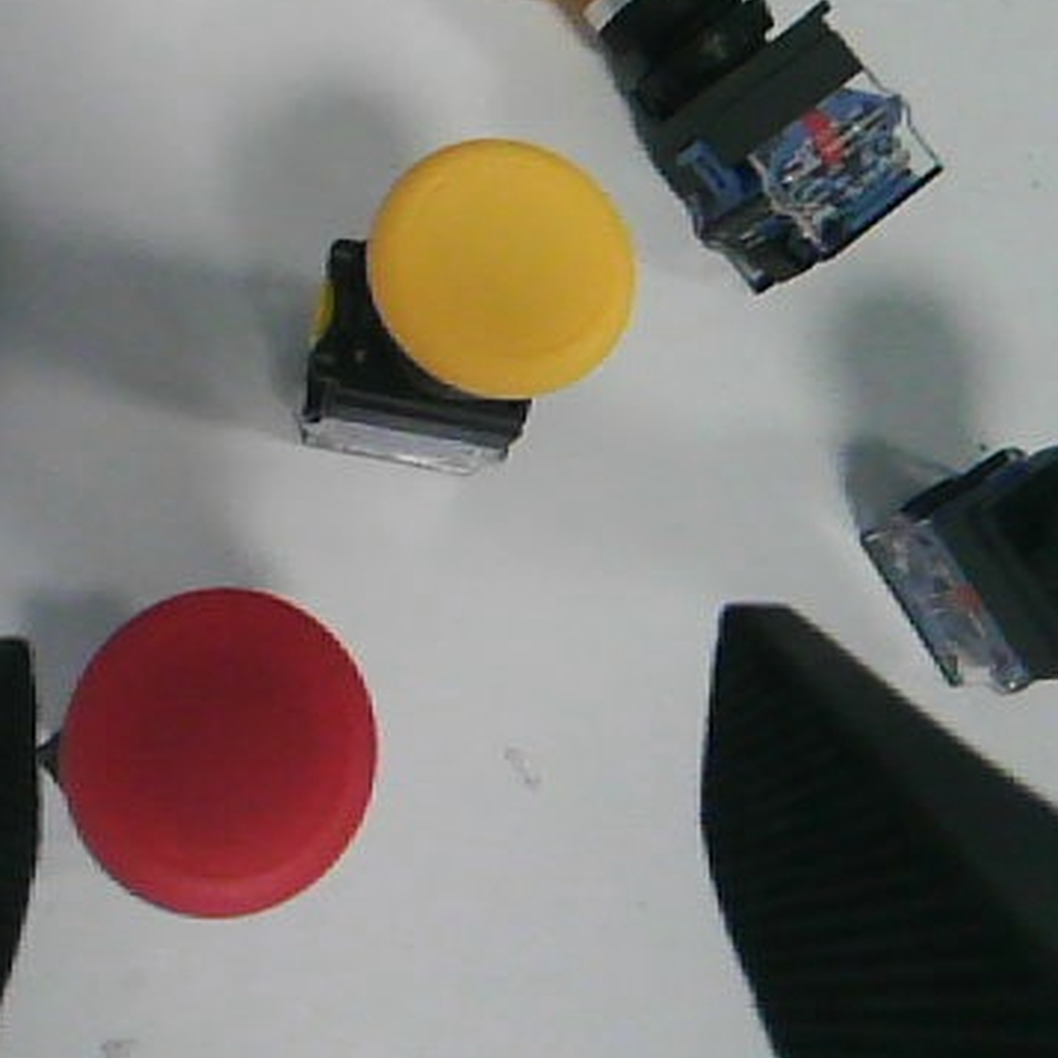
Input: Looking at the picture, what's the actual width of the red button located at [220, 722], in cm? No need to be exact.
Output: 4
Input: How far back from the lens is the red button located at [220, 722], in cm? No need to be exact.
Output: 18
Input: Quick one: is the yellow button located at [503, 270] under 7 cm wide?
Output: Yes
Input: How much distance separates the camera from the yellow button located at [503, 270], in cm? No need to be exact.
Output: 20
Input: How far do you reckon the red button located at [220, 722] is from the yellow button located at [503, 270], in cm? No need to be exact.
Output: 7
